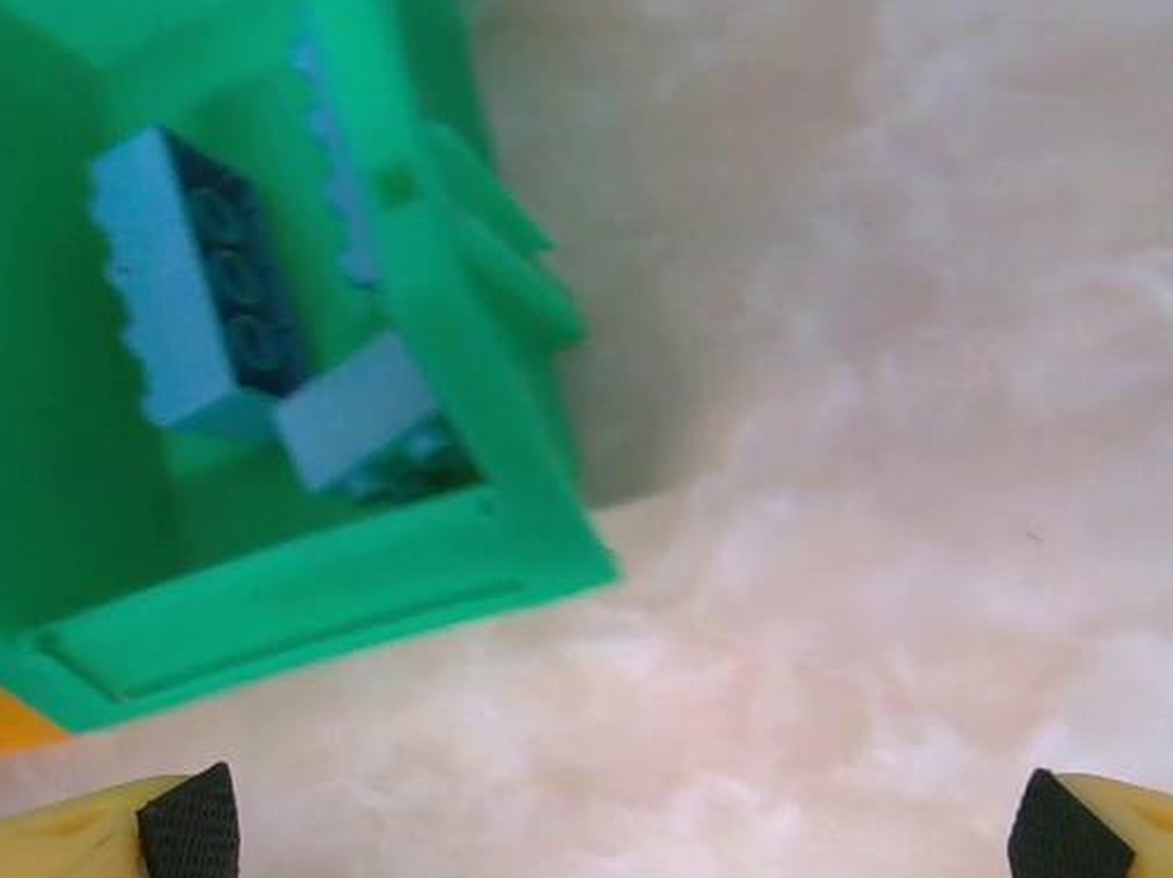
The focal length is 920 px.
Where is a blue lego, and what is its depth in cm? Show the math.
Location: (218, 342)
Opposite edges: (160, 128), (242, 440)
Span in the image = sqrt((242 - 160)**2 + (440 - 128)**2) = 323 px
Physical span ~ 6.7 cm
Distance from the camera = focal length * physical span / span in the image = 920 * 6.7 / 323 = 19.1 cm
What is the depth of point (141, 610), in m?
0.168
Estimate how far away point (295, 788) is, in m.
0.208
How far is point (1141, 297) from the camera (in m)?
0.165
